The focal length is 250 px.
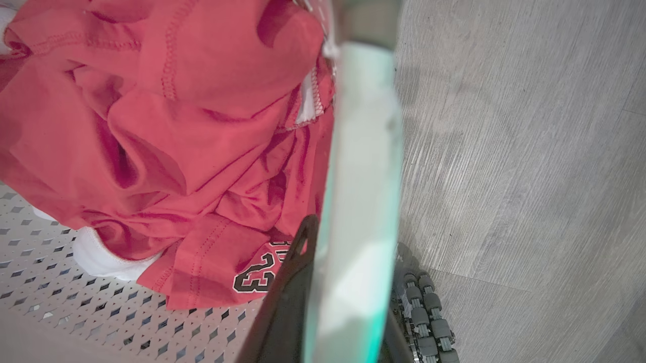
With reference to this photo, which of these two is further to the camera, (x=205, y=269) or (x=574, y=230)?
(x=574, y=230)

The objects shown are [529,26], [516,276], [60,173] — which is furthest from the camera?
[516,276]

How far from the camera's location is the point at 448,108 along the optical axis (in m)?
0.38

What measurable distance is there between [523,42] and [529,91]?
7.2cm

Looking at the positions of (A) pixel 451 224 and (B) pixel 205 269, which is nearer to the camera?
(B) pixel 205 269

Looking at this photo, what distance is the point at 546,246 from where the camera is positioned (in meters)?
0.40

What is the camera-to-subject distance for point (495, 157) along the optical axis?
387 millimetres

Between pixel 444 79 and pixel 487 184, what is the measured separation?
0.18 metres

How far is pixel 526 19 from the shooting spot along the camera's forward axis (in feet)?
1.13

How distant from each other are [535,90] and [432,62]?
0.16 m

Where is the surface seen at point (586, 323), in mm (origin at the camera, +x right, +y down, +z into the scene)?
(480, 262, 420)

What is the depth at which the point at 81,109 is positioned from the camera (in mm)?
148

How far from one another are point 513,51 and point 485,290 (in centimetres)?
39.4

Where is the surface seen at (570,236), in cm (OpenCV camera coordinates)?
(41.1, 9.4, 39.5)

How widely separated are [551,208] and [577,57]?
9.09 inches

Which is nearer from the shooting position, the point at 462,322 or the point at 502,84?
the point at 502,84

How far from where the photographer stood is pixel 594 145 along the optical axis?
0.36 metres

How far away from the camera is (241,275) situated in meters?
0.17

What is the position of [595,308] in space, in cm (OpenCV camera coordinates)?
(48.6, 22.9, 41.2)

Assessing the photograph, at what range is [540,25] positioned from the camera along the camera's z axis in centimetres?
34.4

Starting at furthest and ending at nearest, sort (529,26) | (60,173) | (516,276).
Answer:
(516,276), (529,26), (60,173)

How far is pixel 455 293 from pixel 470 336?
9.7 cm

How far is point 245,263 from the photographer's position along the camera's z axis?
17.3cm
